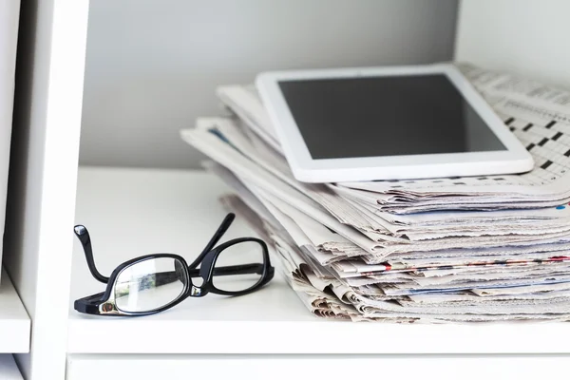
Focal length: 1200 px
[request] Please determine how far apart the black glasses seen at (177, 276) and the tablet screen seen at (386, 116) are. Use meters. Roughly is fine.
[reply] Roughly 0.26m
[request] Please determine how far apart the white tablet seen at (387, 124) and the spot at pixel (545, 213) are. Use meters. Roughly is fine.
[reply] Roughly 0.20m
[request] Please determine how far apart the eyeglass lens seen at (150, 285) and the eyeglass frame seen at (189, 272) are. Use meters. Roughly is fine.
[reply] Roughly 0.03m
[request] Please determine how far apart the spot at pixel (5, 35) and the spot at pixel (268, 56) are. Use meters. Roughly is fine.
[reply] Roughly 0.50m
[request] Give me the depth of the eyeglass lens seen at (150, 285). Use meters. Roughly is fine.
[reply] Roughly 0.82m
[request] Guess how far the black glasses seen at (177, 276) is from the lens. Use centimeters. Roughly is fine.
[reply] Roughly 83cm
